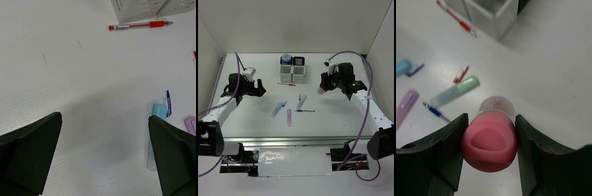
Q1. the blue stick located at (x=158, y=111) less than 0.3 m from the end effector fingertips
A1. Yes

